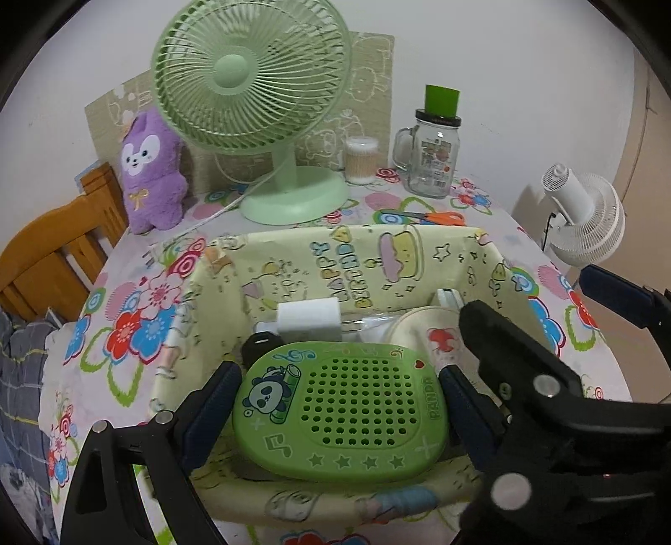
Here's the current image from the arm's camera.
Guess how far the surface at [539, 341] is from the lens.
Options: 0.10 meters | 0.05 meters | 0.07 meters
Answer:
0.10 meters
Let me know whether the surface at [195, 218] is farther from the camera than 0.19 meters.
Options: Yes | No
Answer:
Yes
i need the depth for the surface at [285, 175]
Options: 0.59 meters | 0.12 meters | 0.34 meters | 0.20 meters
Answer:
0.34 meters
More than 0.05 meters between the camera and the surface at [327, 486]?
Options: Yes | No
Answer:
Yes
From where this photo was taken, how far away is the surface at [401, 164]?
Options: 0.21 meters | 0.44 meters
Answer:
0.44 meters
Identify whichever of the surface at [233, 244] and the surface at [172, 295] lies farther from the camera.
Options: the surface at [172, 295] | the surface at [233, 244]
Answer:
the surface at [172, 295]
